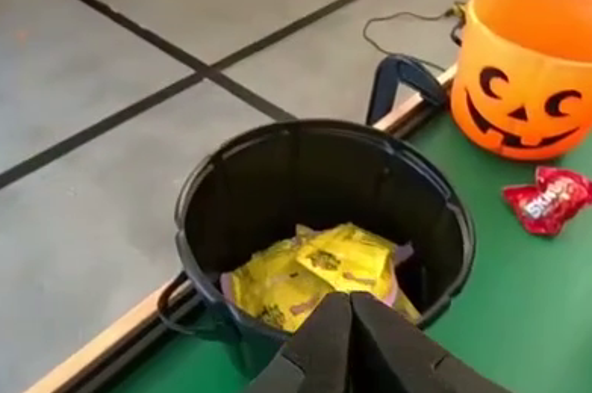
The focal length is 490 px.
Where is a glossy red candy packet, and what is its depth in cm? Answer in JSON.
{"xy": [551, 201], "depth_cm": 46.0}
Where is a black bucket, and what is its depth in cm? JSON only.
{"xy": [320, 174], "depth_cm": 37.1}
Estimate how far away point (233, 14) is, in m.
2.476
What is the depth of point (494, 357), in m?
0.382
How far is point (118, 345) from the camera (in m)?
0.357
